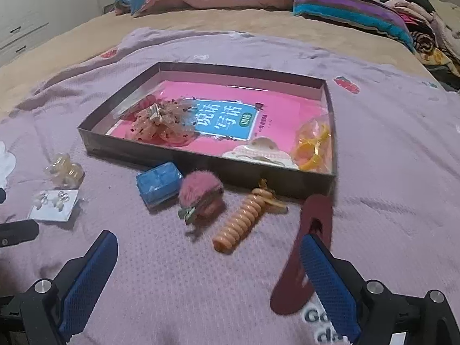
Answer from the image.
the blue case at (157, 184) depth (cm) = 23.4
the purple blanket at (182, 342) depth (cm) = 15.0
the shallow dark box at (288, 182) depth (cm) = 22.7
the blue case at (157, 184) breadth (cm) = 4.4
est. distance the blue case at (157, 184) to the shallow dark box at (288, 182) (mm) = 124
